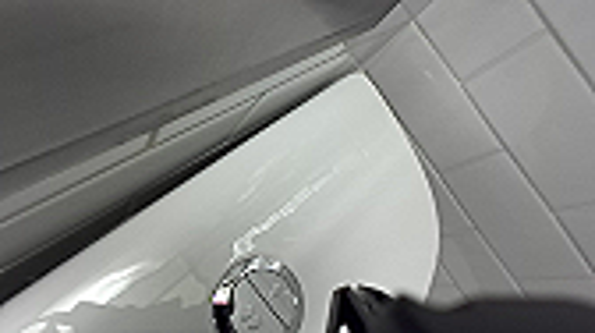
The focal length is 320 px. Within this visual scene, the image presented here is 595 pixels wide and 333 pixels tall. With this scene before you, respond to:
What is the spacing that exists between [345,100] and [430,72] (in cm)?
9.9

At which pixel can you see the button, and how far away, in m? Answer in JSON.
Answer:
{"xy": [256, 295], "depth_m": 0.195}

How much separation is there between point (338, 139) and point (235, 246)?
4.91 inches

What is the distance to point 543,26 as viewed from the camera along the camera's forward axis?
24.3cm

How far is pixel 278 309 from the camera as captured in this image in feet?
0.645

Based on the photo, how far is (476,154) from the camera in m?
0.320

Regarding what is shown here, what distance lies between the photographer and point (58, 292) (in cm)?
16.1

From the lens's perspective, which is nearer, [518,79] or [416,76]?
[518,79]

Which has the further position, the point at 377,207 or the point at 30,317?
the point at 377,207

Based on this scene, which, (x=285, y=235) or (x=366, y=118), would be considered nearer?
(x=285, y=235)

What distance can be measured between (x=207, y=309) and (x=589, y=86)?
1.041 feet

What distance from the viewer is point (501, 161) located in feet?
1.009

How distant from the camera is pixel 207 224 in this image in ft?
0.649

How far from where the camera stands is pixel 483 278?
38.4 centimetres

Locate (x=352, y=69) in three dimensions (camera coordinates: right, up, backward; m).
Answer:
(0.062, 0.111, -0.332)

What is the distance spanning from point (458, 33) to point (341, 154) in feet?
0.507

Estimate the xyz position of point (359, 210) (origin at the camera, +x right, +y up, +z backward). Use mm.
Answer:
(53, -28, -252)

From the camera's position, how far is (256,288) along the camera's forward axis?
19.6cm
